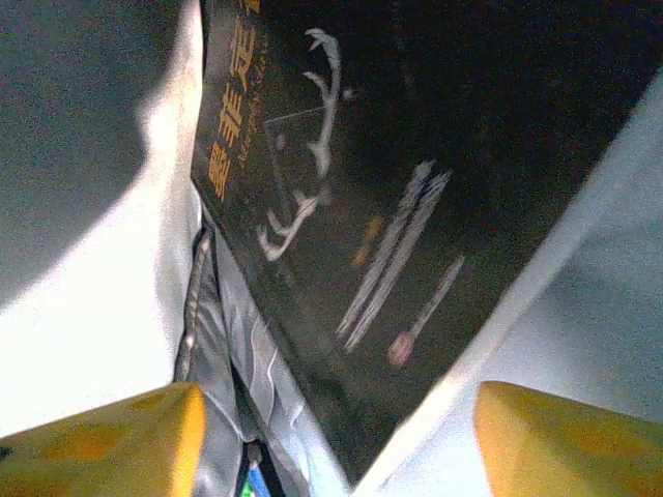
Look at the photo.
what depth is the spot at pixel (527, 395) at
Report lengths in centimeters. Leave out the unit.
Answer: 8.1
what depth is the spot at pixel (598, 419) at
Report lengths in centimeters. Leave out the unit.
Answer: 7.1
what depth is the spot at pixel (122, 422) at
Report lengths in centimeters. Leave out the unit.
Answer: 7.1
what depth is the spot at pixel (592, 415) at
Report lengths in centimeters. Leave out the unit.
Answer: 7.2
